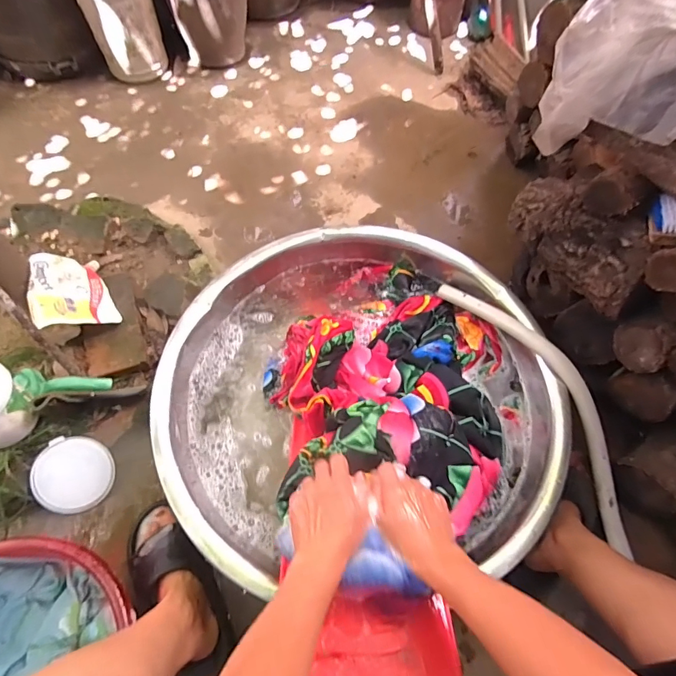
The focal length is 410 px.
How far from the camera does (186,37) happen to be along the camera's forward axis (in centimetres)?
122.7

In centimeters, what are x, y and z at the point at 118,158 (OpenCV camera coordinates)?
(-60.7, -49.7, 112.8)

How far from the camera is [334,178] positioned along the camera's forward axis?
3.669 ft

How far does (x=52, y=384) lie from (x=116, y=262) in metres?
0.330

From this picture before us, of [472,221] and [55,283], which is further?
[472,221]

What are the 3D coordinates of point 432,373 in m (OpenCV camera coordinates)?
(0.153, 0.057, 0.661)

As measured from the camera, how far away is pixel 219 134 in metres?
1.169

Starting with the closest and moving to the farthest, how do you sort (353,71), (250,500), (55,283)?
(250,500), (55,283), (353,71)

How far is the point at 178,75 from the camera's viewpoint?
4.189 ft

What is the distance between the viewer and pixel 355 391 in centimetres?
64.7

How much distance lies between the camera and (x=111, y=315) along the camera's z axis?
2.631ft

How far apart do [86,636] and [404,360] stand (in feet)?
1.925

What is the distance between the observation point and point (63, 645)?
0.533 m

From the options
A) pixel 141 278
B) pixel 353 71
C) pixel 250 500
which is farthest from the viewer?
pixel 353 71

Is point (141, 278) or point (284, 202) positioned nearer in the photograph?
point (141, 278)

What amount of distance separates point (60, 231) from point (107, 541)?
2.200 ft

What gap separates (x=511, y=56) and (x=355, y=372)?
43.52 inches

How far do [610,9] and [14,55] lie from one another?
147.5cm

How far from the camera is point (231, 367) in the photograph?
72.3 centimetres

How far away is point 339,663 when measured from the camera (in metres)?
0.444

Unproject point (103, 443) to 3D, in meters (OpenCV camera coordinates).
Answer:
(-0.422, 0.191, 0.735)

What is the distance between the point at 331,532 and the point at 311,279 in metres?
0.487
